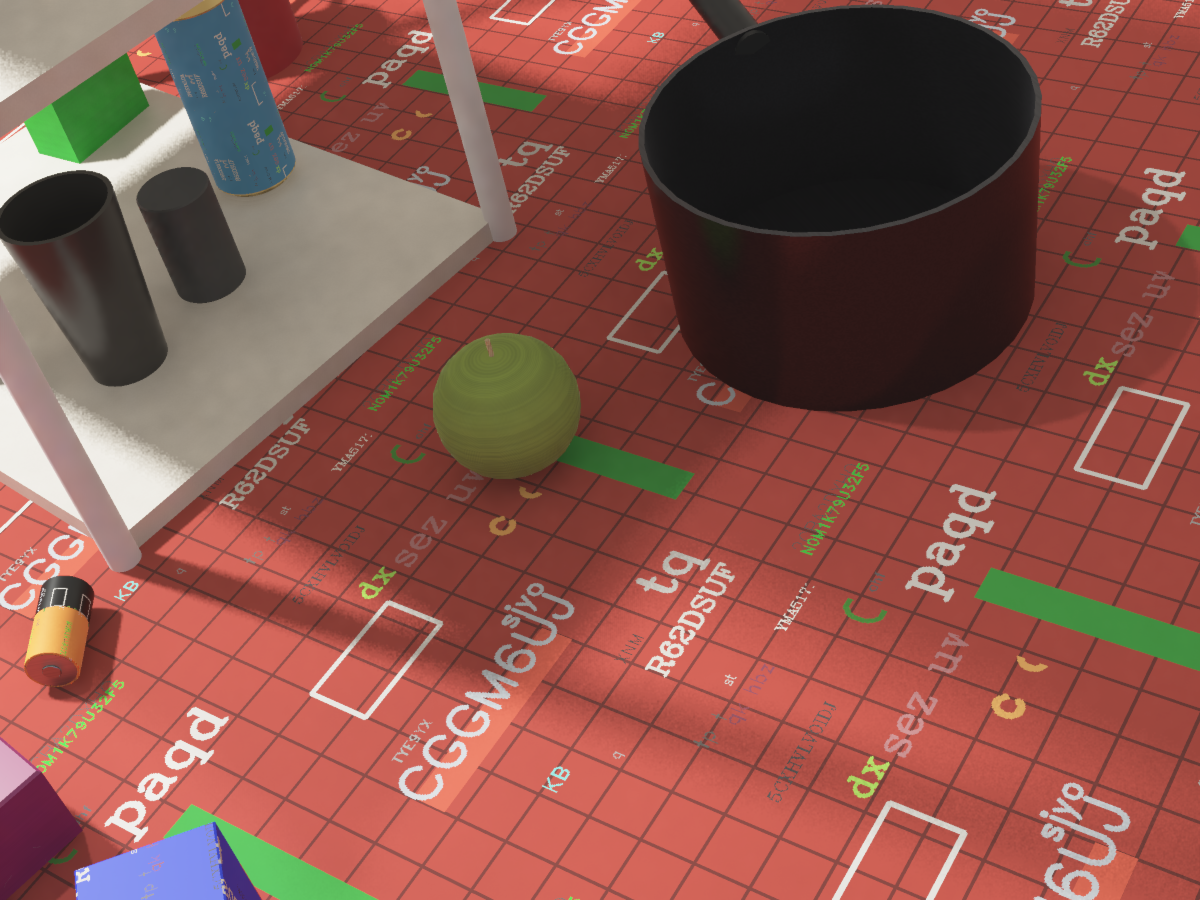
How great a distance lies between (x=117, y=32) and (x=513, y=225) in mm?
304

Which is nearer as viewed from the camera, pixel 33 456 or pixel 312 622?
pixel 312 622

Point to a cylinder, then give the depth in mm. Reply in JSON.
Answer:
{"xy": [191, 234], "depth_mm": 964}

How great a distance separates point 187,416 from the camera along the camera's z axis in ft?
3.04

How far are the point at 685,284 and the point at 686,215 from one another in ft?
0.18

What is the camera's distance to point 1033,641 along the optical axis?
73.7cm

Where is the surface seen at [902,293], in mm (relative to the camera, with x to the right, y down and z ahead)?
(144, -74, 803)

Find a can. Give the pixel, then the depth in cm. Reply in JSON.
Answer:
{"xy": [227, 98], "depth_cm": 101.6}

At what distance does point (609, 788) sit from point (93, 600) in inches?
11.59

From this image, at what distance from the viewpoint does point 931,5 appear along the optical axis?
3.650 feet

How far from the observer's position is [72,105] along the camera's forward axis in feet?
3.66

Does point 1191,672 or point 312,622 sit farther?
point 312,622

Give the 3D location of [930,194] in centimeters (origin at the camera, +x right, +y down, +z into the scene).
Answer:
(18.8, -14.6, 96.5)

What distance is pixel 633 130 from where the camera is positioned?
1.07m

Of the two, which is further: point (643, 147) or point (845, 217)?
point (845, 217)

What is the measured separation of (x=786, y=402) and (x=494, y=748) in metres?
0.24

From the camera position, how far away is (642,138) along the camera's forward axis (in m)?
0.86

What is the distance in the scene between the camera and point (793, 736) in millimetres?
724

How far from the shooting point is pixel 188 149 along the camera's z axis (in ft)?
3.69
